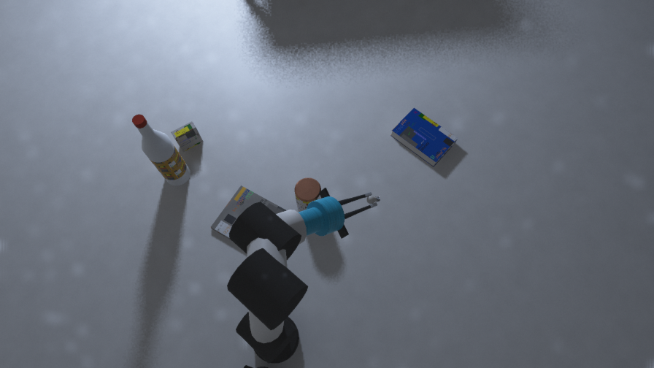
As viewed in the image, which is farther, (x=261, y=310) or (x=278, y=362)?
(x=278, y=362)

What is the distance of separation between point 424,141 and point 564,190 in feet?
1.469

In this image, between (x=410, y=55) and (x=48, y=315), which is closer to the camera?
(x=48, y=315)

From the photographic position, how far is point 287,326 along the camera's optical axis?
2.894 ft

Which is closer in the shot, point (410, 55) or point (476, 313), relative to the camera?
point (476, 313)

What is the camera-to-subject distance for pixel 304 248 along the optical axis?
118.0 cm

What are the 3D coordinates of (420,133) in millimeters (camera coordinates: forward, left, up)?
(1310, -295, 159)

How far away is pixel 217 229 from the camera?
46.87 inches

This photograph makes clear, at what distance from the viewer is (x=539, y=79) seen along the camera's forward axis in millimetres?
1442

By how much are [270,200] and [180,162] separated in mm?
282

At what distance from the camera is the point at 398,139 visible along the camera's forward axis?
1.328 m

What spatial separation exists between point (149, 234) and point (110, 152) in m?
0.323

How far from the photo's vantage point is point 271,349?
2.793 ft

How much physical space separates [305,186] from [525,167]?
69.9 centimetres

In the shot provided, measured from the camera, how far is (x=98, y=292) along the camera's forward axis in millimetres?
1127

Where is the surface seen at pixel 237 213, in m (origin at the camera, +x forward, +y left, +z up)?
(1.212, 0.263, -0.087)

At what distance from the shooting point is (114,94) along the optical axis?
1415 millimetres

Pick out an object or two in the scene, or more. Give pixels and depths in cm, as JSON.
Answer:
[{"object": "book", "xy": [423, 136], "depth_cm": 130.5}, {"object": "can", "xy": [306, 192], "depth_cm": 113.6}, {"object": "box", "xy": [187, 136], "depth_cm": 126.9}, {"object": "bottle", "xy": [162, 152], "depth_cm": 110.1}]
